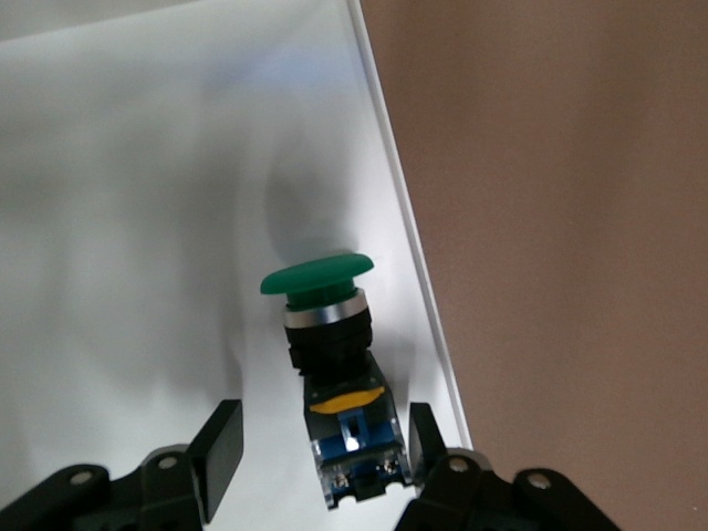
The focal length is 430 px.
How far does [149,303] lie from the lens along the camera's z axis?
174 mm

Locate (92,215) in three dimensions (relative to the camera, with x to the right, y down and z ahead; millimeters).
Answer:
(-104, -20, 167)

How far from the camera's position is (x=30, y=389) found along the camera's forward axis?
0.563 feet

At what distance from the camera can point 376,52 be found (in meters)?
0.225

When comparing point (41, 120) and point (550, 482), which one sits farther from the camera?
point (41, 120)

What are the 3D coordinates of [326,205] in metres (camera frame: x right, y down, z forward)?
(-0.013, -0.026, 0.180)

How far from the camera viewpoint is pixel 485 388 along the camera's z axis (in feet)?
0.829

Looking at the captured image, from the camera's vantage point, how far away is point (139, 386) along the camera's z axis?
0.583 feet

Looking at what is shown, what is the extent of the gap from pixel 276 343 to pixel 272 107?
0.319 feet

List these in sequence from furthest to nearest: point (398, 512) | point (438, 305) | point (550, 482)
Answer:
point (438, 305)
point (398, 512)
point (550, 482)

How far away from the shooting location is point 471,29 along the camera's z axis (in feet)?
0.760

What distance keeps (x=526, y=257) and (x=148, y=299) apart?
7.80 inches

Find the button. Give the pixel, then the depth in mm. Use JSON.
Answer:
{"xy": [331, 365], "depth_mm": 141}

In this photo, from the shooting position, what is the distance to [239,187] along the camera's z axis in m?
0.173

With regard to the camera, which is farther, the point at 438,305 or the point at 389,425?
the point at 438,305

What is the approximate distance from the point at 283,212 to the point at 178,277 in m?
0.050

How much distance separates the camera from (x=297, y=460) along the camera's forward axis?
0.612 ft

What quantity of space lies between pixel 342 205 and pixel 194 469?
0.364ft
